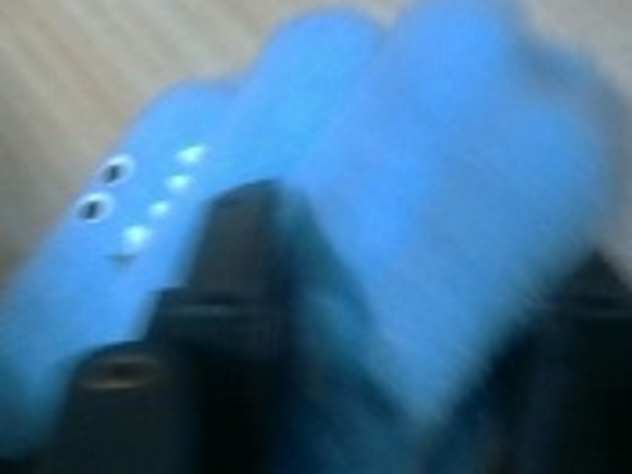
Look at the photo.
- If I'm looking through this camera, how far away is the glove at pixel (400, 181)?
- about 86 millimetres
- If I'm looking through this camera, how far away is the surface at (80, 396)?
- about 66 millimetres
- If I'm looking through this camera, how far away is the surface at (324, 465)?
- about 79 millimetres
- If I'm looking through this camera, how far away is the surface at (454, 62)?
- about 90 millimetres
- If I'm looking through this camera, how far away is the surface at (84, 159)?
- about 143 millimetres
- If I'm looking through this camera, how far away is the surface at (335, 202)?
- about 88 millimetres
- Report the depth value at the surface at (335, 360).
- about 82 millimetres
